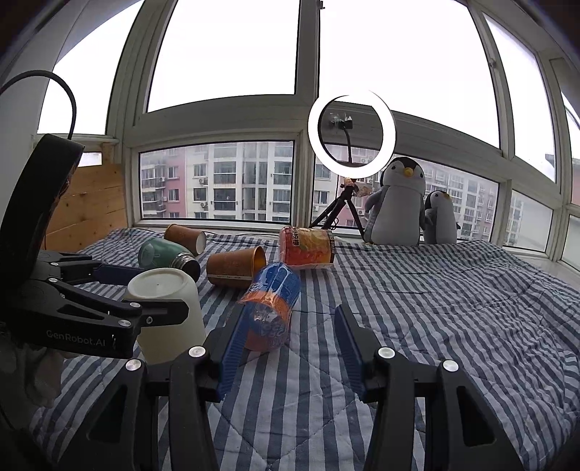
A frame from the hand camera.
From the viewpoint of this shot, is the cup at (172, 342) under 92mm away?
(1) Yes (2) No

2

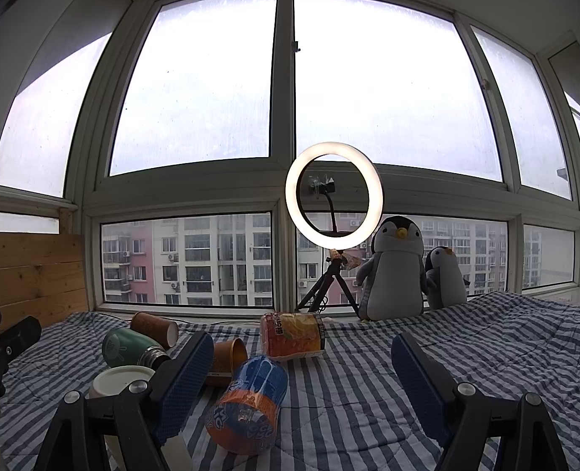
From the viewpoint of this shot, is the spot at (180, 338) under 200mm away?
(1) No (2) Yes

1

